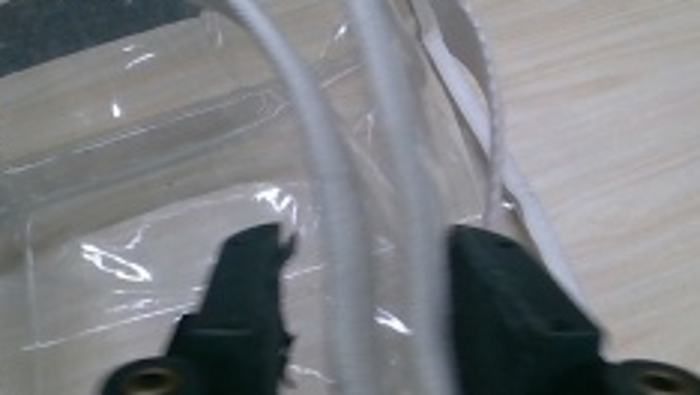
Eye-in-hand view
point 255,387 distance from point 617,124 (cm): 27.2
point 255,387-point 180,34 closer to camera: point 255,387
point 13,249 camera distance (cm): 28.5
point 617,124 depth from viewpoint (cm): 30.4
